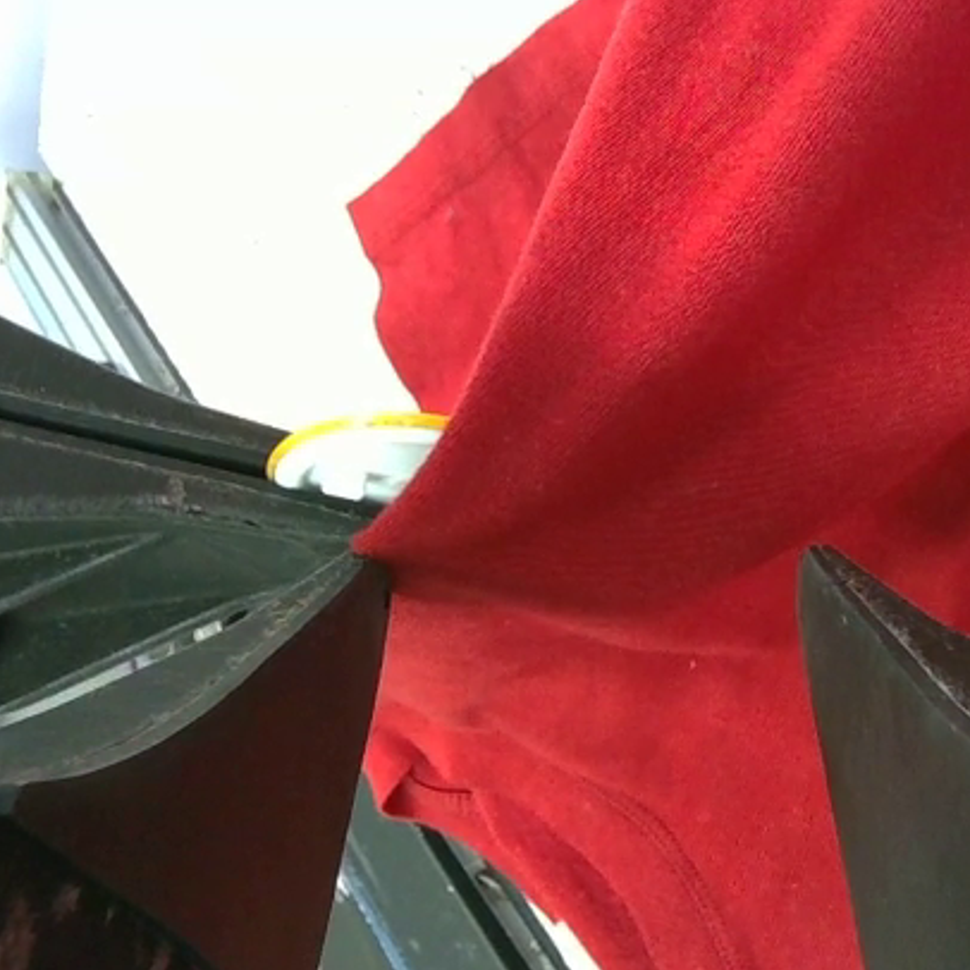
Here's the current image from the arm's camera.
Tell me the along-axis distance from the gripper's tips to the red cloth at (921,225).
35 mm

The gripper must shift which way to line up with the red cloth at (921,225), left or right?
right

